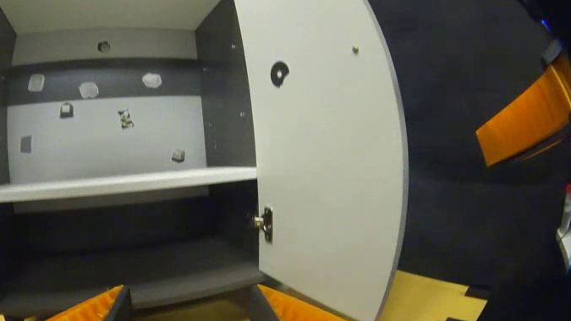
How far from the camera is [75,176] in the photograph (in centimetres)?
47.5

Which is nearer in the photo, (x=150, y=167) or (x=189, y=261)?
(x=189, y=261)

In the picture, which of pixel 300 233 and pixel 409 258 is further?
pixel 409 258

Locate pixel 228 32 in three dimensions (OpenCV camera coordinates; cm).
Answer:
(-9.7, -31.1, 51.2)

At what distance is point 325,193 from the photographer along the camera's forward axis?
0.34 metres

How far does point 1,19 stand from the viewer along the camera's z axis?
0.24 meters

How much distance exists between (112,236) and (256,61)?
1.693 ft

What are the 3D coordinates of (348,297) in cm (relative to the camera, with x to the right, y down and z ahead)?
(9.6, 18.8, 29.8)

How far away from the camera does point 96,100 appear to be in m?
0.50

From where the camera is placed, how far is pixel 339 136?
0.31 meters

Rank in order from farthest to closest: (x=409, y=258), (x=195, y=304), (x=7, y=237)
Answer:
(x=409, y=258) → (x=195, y=304) → (x=7, y=237)

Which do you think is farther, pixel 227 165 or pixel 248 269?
pixel 227 165

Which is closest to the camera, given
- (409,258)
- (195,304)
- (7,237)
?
(7,237)

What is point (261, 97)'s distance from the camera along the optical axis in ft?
1.38

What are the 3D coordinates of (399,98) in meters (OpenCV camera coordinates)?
(0.121, -0.069, 0.253)

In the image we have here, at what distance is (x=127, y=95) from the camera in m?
0.55

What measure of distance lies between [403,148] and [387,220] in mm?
83

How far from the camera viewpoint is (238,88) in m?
0.51

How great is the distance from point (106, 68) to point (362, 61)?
0.58 meters

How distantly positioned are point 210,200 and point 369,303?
0.47m

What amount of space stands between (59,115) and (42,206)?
0.25 meters

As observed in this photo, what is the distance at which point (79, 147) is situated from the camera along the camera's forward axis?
481mm

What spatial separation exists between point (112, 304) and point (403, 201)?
0.26 metres
